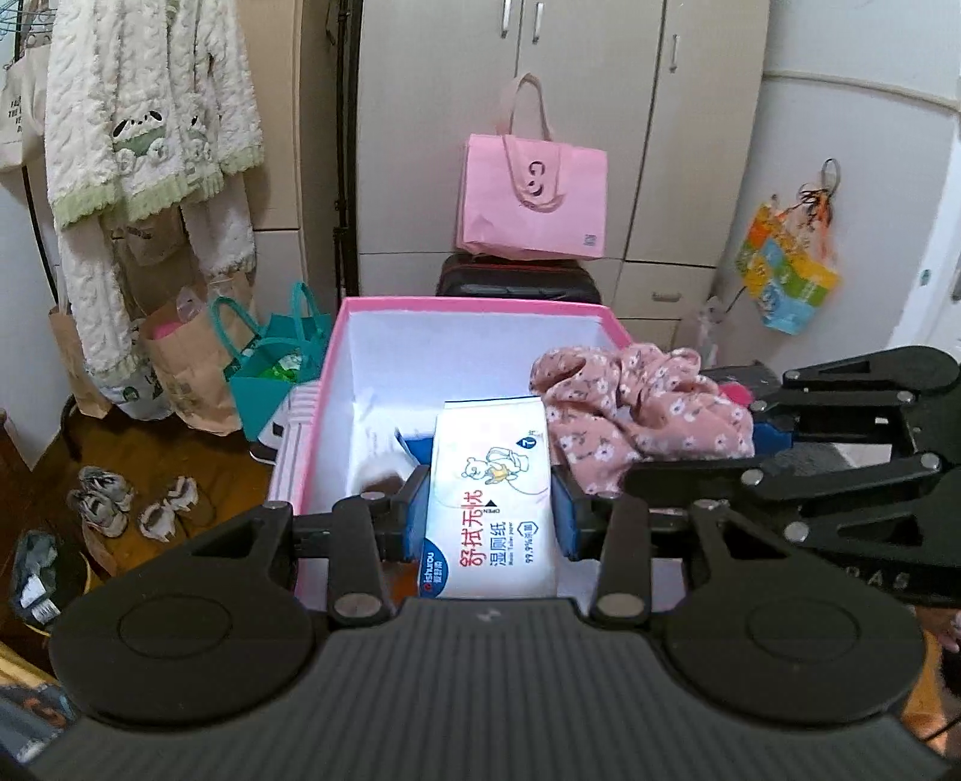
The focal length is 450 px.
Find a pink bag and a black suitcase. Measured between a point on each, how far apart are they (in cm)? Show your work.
Pink bag: at (532, 199), depth ~ 91.6 cm
Black suitcase: at (465, 275), depth ~ 95.2 cm
Difference in the image plane ~ 21.9 cm
Depth difference = 95.2 - 91.6 = 3.6 cm
Total distance = sqrt(difference in the image plane**2 + depth difference**2) = sqrt(21.9**2 + 3.6**2) = 22.2 cm
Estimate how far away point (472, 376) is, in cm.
37.0
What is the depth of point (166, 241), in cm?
97.6
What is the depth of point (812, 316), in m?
0.842
